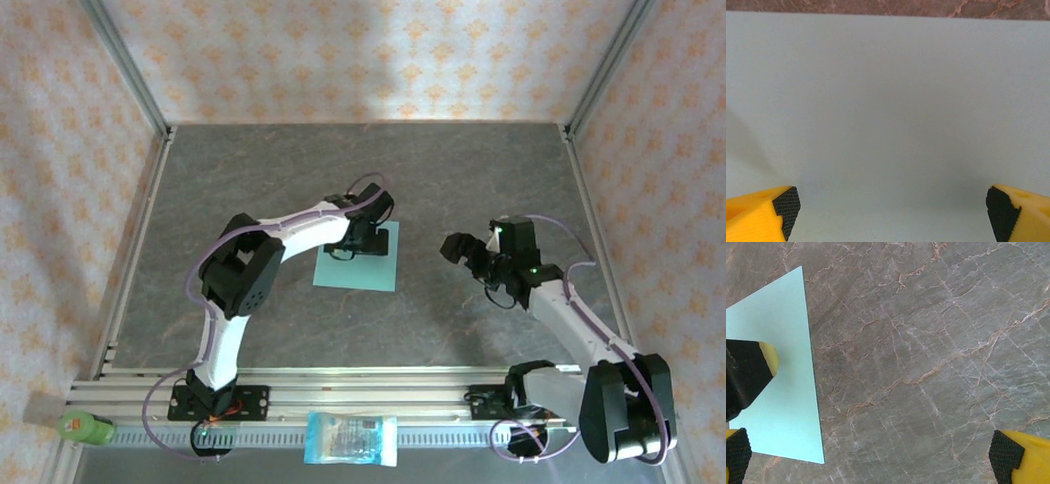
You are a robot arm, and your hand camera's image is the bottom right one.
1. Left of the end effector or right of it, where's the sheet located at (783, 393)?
left
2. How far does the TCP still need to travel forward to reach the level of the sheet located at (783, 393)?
15.6 centimeters
